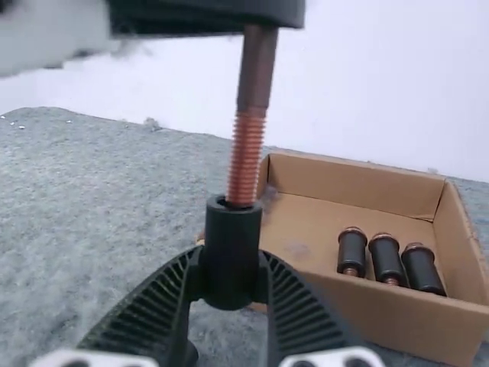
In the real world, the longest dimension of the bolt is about 5.5 centimetres.
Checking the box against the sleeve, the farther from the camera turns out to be the box.
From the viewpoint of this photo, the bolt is 10.8 centimetres away.
